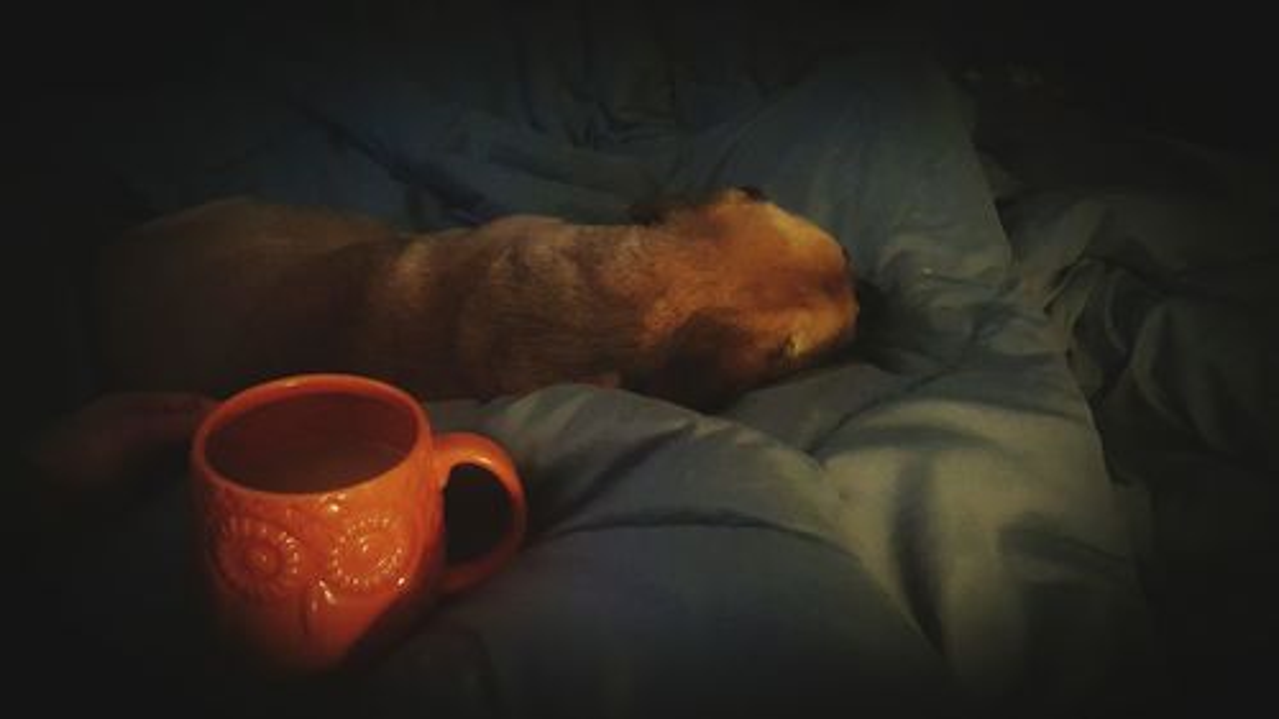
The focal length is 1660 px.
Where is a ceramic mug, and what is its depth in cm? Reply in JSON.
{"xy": [331, 515], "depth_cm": 60.0}
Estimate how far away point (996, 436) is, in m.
0.792
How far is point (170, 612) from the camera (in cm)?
68.4
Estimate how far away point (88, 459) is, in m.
0.735
